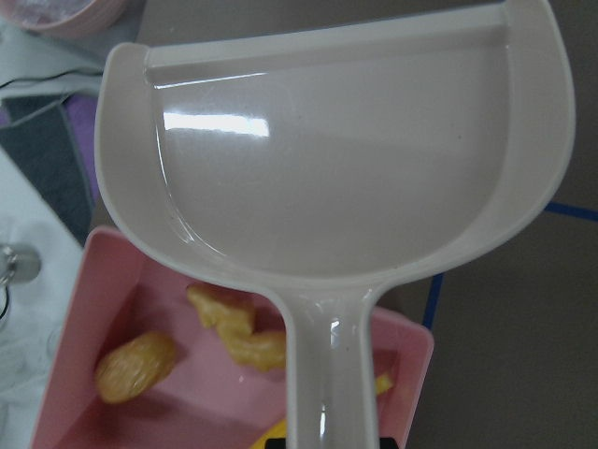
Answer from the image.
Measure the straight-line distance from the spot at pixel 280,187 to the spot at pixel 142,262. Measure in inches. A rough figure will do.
12 in.
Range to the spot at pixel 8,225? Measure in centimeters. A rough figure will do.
61 cm.
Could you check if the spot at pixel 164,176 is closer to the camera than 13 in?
Yes.
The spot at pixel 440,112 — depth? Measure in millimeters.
223 mm.
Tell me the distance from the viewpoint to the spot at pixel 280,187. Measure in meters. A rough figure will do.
0.23 m.
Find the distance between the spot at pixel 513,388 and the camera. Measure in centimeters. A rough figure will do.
43 cm.
